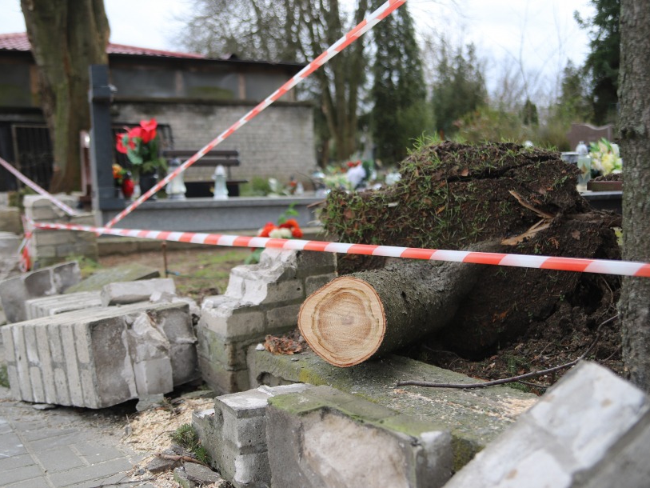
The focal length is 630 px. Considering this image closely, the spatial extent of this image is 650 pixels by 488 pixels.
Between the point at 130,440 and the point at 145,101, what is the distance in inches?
584

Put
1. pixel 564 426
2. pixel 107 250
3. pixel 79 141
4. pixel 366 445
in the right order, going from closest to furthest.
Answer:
pixel 564 426, pixel 366 445, pixel 107 250, pixel 79 141

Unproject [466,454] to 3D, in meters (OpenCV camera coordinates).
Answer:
(0.46, 0.68, 2.04)

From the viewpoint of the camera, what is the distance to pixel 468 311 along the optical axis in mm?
3542

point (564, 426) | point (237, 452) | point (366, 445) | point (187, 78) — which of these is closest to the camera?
point (564, 426)

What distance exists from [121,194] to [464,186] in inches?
290

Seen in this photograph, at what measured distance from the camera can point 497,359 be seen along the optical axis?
321 centimetres

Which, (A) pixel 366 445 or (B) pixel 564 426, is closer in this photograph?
(B) pixel 564 426

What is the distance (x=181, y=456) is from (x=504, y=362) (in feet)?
5.48

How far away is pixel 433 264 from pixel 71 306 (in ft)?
9.89

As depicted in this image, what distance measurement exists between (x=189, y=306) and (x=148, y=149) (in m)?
5.85

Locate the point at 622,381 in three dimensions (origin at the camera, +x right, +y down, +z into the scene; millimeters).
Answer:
(703, 324, 1507)

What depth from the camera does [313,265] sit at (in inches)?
158

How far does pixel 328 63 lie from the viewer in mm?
23685

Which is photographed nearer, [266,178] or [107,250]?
[107,250]

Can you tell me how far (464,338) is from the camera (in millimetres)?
3553

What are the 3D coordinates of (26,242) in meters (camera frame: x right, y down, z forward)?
(-3.69, -0.02, 7.69)

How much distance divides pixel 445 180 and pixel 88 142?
9.05 metres

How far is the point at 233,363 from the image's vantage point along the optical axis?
3.80 meters

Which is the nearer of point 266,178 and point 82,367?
point 82,367

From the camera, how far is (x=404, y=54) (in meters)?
28.3

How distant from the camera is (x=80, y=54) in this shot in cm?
1116

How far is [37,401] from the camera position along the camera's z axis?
4100 mm
